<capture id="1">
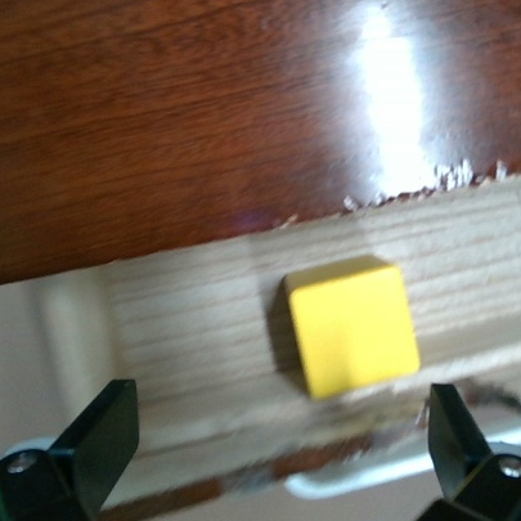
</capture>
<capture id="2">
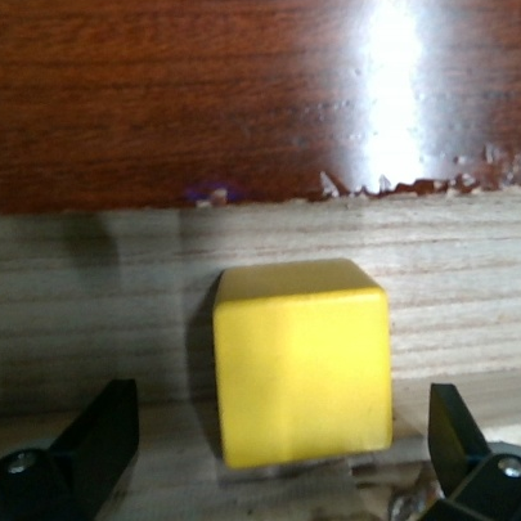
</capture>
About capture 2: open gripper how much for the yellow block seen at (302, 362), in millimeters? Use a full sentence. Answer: A gripper closing on the yellow block seen at (302, 362) needs an opening of about 51 millimeters.
